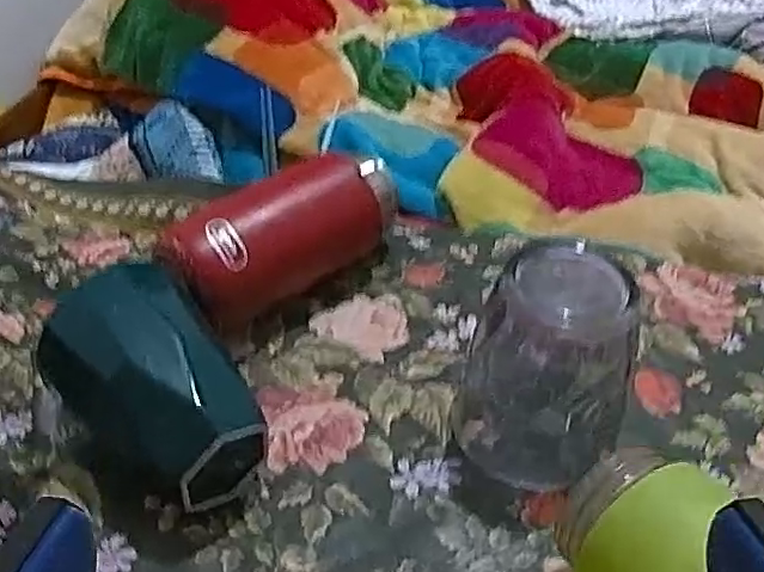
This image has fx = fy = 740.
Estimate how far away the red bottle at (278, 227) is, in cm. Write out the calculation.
Actual span ≈ 6.0 cm
Endpoints: (253, 182), (312, 289)
Apparent span = √((312 - 253)² + (289 - 182)²) = 122 px
Distance from the camera = focal length · actual span / apparent span = 740 · 6.0 / 122 = 36.4 cm
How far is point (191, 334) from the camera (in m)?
0.278
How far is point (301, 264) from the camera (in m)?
0.351
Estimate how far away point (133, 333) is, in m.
0.266
